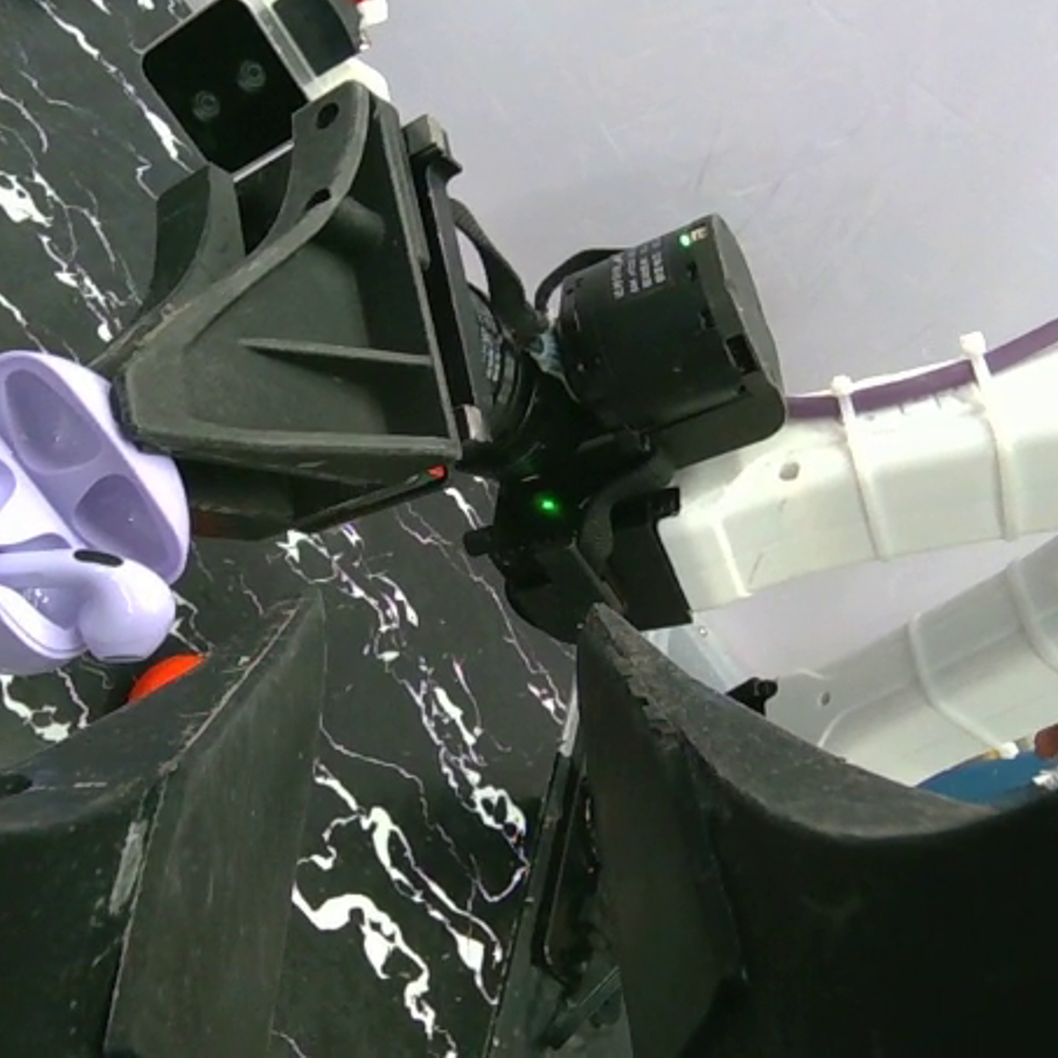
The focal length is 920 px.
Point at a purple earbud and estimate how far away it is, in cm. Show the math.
Pixel: (103, 596)
Opposite edges: (57, 622), (106, 554)
Apparent size = sqrt((106 - 57)^2 + (622 - 554)^2) = 84 px
True size: about 1.4 cm
Distance from the camera = focal length * true size / apparent size = 920 * 1.4 / 84 = 15.3 cm
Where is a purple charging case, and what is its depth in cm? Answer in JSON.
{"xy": [31, 468], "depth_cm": 15.6}
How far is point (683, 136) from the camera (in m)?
0.569
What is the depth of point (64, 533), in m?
0.158
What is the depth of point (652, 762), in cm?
8.9
